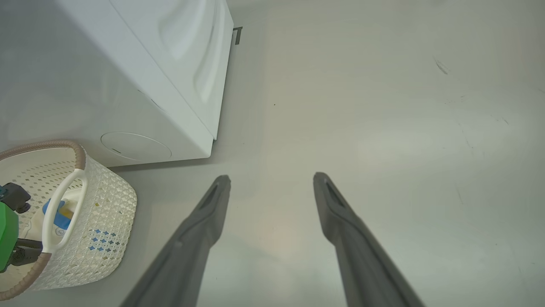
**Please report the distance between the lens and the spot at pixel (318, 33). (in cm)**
51.9 centimetres.

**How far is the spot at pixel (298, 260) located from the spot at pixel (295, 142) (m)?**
About 0.199 metres apart.

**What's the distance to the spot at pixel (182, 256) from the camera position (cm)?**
Approximately 6.3 centimetres.

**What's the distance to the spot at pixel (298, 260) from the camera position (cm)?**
The spot at pixel (298, 260) sits about 29.9 centimetres away.

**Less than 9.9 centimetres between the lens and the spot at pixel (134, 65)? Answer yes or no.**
No

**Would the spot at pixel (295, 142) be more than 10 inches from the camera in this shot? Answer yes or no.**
Yes

